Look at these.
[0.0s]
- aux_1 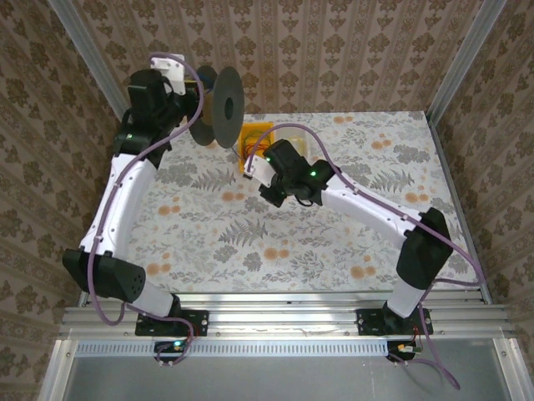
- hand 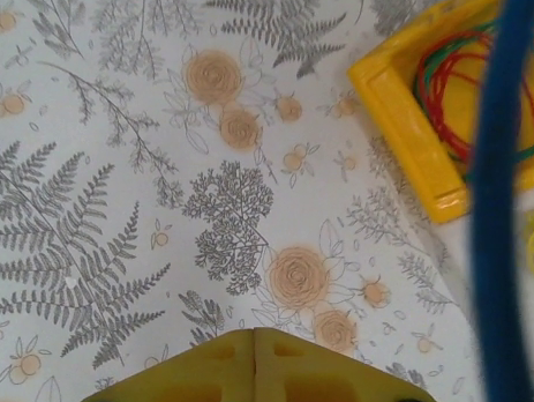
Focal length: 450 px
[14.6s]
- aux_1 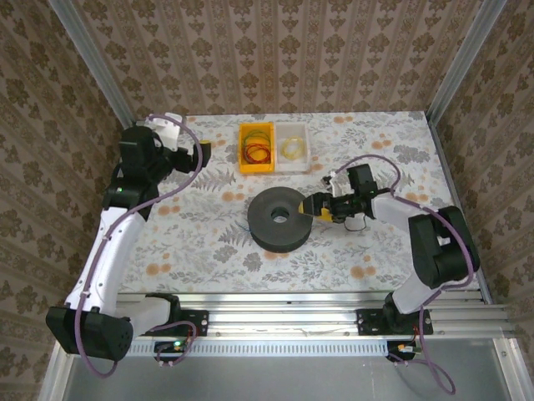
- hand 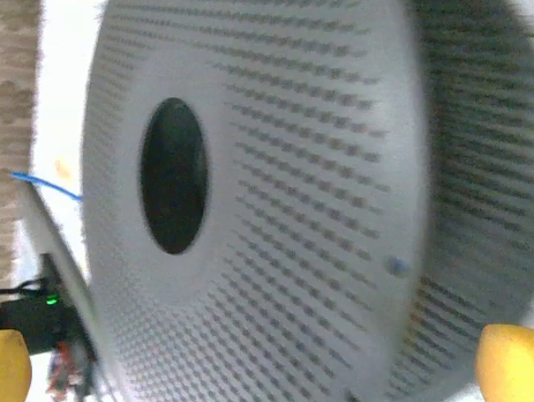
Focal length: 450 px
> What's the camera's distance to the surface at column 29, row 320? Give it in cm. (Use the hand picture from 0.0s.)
25.3
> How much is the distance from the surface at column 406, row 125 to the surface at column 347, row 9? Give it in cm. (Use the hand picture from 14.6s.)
2.8
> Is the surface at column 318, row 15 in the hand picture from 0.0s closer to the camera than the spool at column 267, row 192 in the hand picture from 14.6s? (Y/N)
N.
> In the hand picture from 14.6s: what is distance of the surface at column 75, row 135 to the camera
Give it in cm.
46.1
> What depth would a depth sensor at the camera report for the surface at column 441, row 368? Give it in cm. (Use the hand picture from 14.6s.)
14.9
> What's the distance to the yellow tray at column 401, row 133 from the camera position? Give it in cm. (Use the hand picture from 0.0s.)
29.7
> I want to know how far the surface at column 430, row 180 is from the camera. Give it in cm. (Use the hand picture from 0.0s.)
29.4
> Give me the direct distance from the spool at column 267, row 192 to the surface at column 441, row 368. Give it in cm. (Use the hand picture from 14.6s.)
8.7
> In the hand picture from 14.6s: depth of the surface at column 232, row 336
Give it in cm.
12.7
